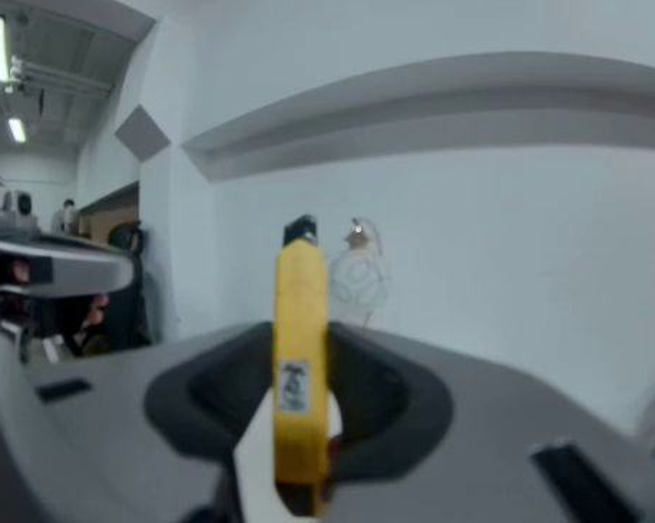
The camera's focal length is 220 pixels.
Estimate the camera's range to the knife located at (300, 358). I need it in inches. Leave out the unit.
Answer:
5
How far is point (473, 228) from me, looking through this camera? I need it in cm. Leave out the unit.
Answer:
46
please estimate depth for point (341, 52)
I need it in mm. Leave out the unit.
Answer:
340
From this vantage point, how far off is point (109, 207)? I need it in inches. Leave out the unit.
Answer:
62
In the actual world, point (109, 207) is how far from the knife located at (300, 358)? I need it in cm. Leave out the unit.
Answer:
280
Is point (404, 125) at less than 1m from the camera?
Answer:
yes
